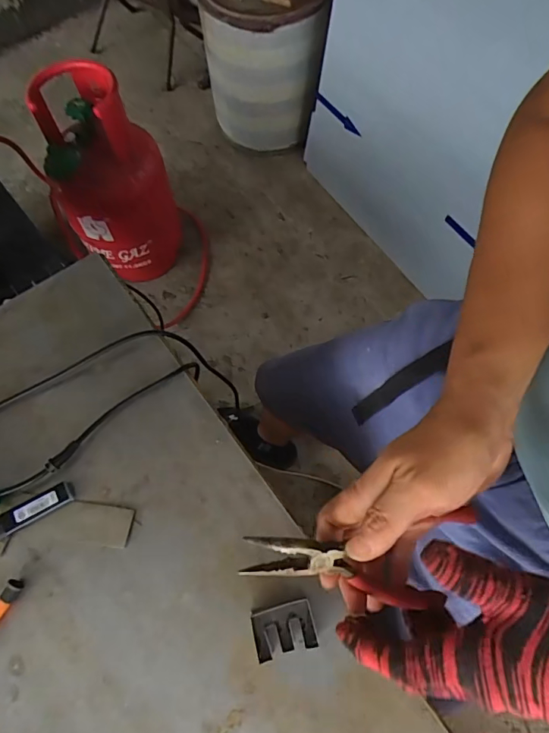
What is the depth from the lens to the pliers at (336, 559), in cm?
30.8
